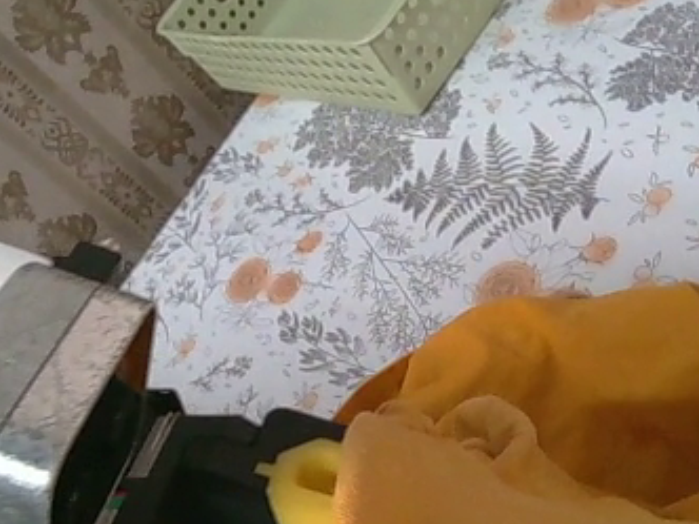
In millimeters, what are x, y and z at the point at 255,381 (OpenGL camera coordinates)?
(-63, -81, -548)

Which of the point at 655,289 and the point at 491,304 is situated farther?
the point at 491,304

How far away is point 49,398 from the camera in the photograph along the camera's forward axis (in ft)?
0.389

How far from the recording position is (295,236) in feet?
2.018

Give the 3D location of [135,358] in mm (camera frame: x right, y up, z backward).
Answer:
(-38, -17, -146)

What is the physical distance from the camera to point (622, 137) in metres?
0.497

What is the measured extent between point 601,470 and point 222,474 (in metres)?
0.247

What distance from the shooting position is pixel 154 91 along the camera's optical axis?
0.784 meters

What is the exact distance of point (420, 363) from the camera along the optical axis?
0.440 metres

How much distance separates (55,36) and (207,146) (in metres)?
0.176

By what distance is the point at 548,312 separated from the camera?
41.4 cm

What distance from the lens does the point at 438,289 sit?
0.506m

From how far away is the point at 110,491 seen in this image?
0.170 m

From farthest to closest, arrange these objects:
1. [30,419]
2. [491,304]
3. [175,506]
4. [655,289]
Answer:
1. [491,304]
2. [655,289]
3. [175,506]
4. [30,419]

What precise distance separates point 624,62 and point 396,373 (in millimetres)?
253

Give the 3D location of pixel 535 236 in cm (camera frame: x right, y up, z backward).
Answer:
(11.0, 1.4, -49.0)

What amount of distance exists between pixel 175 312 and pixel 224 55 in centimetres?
22.8

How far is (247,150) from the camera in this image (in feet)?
2.365

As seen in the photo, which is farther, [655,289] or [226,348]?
[226,348]

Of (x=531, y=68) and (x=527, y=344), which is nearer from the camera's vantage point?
(x=527, y=344)

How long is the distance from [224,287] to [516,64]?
0.876 ft

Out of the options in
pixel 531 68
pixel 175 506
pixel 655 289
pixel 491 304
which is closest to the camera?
pixel 175 506

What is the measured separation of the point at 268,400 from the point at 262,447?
1.153 ft
